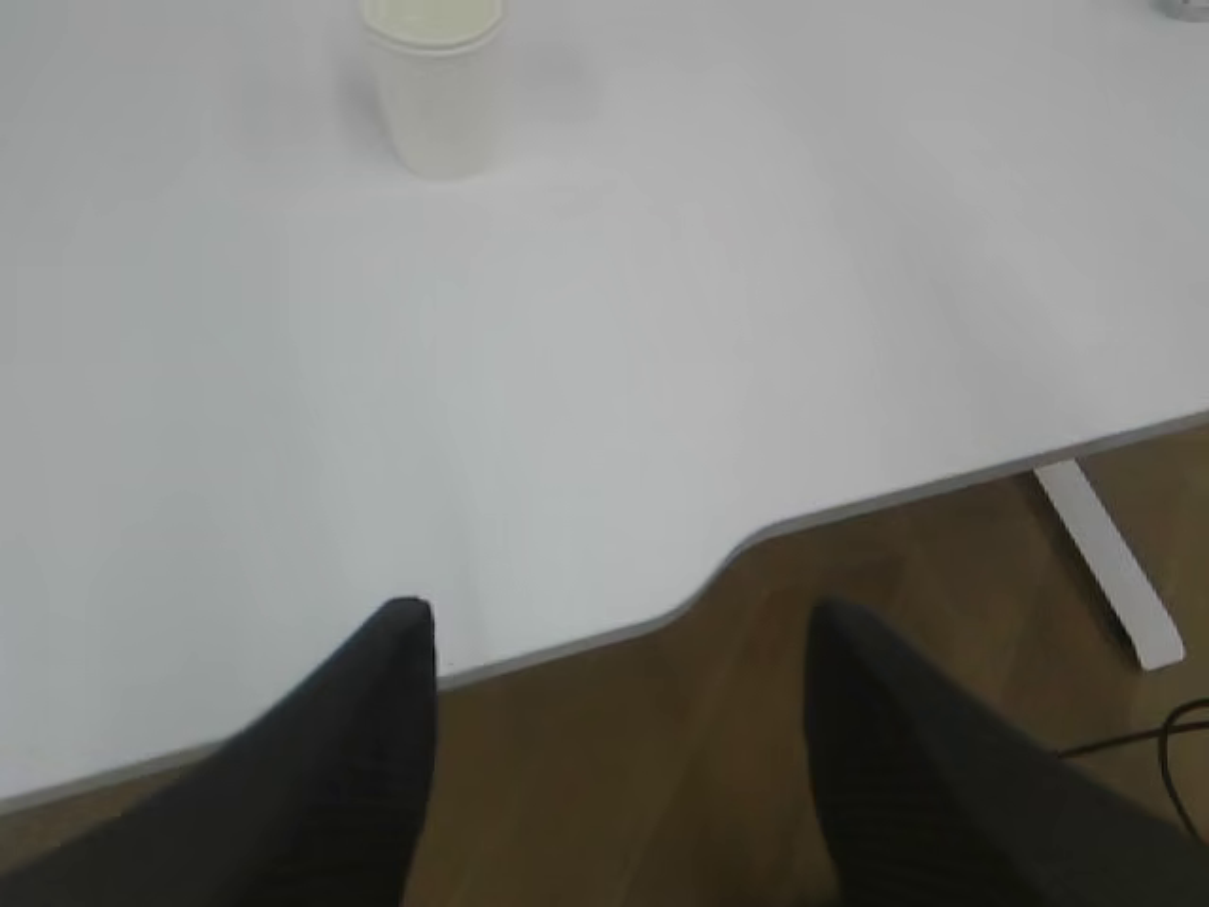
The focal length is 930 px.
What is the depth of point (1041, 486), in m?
1.215
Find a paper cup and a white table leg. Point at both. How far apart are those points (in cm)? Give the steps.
Paper cup: pixel (435, 48), depth ≈ 39.7 cm
White table leg: pixel (1089, 524), depth ≈ 118.3 cm
Gap across the image ≈ 74.1 cm
Depth gap = 118.3 - 39.7 = 78.6 cm
Total distance = sqrt(gap across the image^2 + depth gap^2) = sqrt(74.1^2 + 78.6^2) = 108.0 cm
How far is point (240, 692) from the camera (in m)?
0.343
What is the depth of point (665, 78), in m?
0.518
